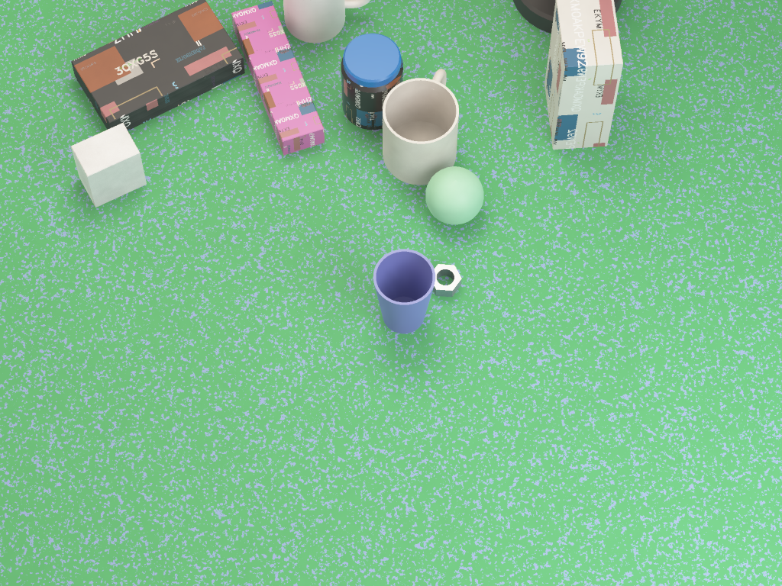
Tell me how far it is between the box at column 109, row 165 and the cup at column 404, row 288. Report lengths in feet. Number only. -> 1.2
Report the point-to-point distance between the mug at column 420, row 129 and the spot at pixel column 647, row 235. Report lengths in feet. Number only. -> 1.0
please estimate depth for the spot at pixel column 318, row 389
Report lengths in feet. Number only. -> 7.5
What's the z-distance of the cup at column 404, row 288 from the camera? Report lengths in feet. Number only. -> 7.6
How much distance separates the camera from the mug at column 420, row 129? Report lengths in feet. Number only. -> 7.9
Distance from the spot at pixel column 304, row 283 to the spot at pixel column 568, row 498? Report lengths in feet. Number only. -> 1.3
